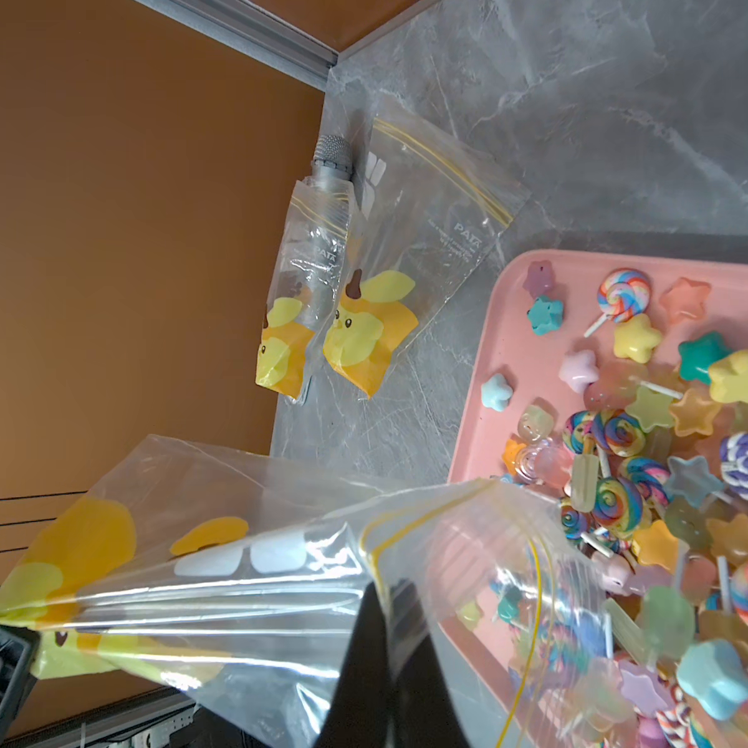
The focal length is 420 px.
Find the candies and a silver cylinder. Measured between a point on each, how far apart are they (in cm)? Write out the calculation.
Candies: pixel (713, 487), depth ≈ 18.2 cm
Silver cylinder: pixel (333, 159), depth ≈ 46.8 cm
Gap in the image plane ≈ 33.4 cm
Depth gap = 46.8 - 18.2 = 28.6 cm
Straight-line distance = sqrt(gap in the image plane^2 + depth gap^2) = sqrt(33.4^2 + 28.6^2) = 44.0 cm
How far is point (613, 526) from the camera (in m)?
0.20
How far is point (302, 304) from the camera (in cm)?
40.5
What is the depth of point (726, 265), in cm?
18.8
